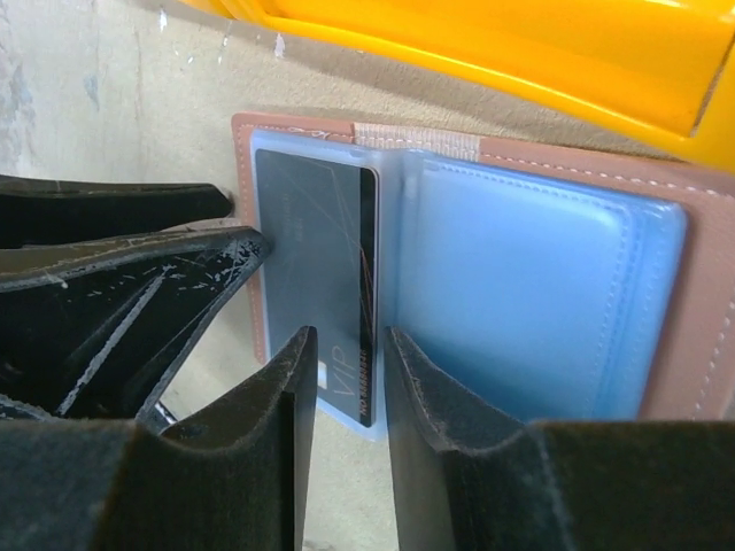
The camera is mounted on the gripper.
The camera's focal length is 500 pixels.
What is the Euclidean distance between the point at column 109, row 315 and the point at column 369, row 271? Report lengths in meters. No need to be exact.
0.08
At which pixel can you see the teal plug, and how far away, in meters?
no teal plug visible
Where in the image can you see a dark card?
column 312, row 235
